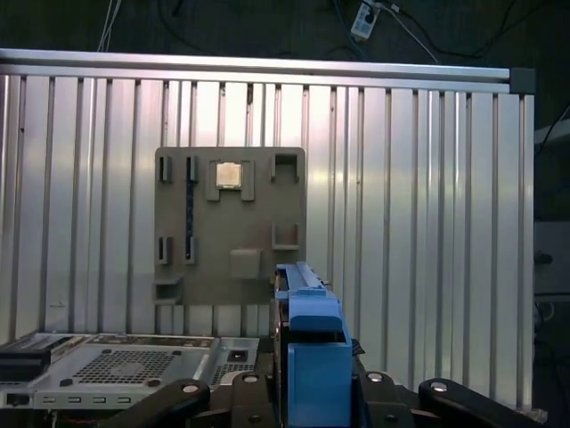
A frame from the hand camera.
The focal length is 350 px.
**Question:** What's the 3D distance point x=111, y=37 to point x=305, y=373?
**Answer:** 158.5 centimetres

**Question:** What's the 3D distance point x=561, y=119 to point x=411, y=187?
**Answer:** 117.1 centimetres

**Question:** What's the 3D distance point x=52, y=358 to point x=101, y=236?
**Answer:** 16.6 centimetres

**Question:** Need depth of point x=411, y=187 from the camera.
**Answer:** 50.6 centimetres

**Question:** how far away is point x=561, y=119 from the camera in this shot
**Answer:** 127.0 centimetres

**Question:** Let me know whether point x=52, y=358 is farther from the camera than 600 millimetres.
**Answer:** no

